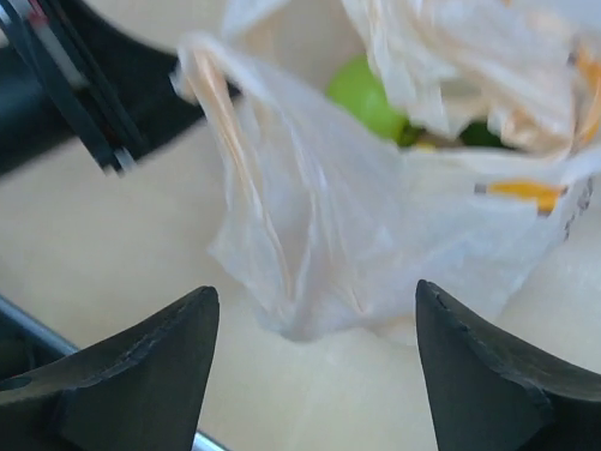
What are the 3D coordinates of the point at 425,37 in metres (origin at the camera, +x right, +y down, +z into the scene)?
(0.067, -0.101, 0.252)

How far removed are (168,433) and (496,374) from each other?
0.235ft

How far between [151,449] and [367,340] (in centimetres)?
30.9

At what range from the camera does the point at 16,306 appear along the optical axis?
0.504m

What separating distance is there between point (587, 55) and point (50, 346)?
1.662 ft

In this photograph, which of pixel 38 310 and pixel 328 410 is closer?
pixel 328 410

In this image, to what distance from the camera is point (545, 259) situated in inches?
13.86

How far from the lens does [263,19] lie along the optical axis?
0.281 m

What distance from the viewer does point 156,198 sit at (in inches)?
18.22

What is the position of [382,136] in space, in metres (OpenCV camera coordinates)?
(0.059, -0.065, 0.342)

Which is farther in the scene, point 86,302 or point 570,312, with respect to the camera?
point 86,302

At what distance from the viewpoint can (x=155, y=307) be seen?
0.453 m

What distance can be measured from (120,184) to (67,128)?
241 millimetres

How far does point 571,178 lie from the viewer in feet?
0.796

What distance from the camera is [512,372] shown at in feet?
0.249

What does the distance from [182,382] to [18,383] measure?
1.67 inches

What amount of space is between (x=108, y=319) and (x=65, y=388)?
0.427 m

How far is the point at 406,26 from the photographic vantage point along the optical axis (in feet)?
0.825

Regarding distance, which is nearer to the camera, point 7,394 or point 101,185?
point 7,394

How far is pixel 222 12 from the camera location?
0.459 meters

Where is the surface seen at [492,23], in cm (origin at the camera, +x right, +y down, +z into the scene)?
(10.0, -10.5, 24.0)

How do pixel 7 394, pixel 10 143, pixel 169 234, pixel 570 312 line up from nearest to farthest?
pixel 7 394
pixel 10 143
pixel 570 312
pixel 169 234

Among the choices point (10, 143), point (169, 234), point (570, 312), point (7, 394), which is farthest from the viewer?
point (169, 234)
